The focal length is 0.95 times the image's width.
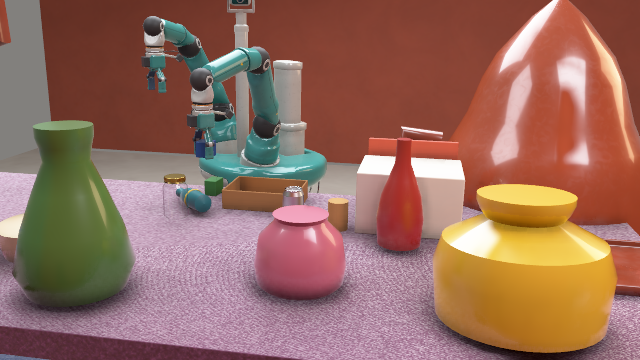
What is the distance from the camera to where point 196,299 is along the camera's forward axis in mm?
1244

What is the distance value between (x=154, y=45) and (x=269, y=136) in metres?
0.533

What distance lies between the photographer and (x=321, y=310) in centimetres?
120.8

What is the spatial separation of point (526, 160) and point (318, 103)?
13.680ft

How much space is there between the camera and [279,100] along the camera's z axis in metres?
2.596

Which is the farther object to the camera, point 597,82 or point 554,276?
point 597,82

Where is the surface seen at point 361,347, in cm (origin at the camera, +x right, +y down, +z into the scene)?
(7.4, 29.7, 107.6)

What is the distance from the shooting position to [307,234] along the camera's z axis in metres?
1.235

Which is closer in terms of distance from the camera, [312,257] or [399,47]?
[312,257]

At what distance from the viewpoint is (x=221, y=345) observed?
1.073 m

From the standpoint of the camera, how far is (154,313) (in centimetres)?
118.3

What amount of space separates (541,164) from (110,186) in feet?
4.516

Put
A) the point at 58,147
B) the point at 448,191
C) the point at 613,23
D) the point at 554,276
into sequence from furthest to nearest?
the point at 613,23
the point at 448,191
the point at 58,147
the point at 554,276

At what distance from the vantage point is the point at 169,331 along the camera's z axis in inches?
43.98

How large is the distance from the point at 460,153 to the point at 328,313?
936 mm

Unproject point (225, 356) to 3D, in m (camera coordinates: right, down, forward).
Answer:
(-0.165, 0.308, 1.059)

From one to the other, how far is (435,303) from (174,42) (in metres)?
1.603

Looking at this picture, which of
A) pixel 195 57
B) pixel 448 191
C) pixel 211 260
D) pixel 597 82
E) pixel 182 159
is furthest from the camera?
pixel 182 159

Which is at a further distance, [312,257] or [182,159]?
[182,159]

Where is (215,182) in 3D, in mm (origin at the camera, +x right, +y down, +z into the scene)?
(-333, 8, 1937)

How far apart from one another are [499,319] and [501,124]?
94.4 centimetres

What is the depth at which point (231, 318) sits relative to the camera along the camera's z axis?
1169mm

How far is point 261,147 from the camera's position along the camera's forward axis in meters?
2.355
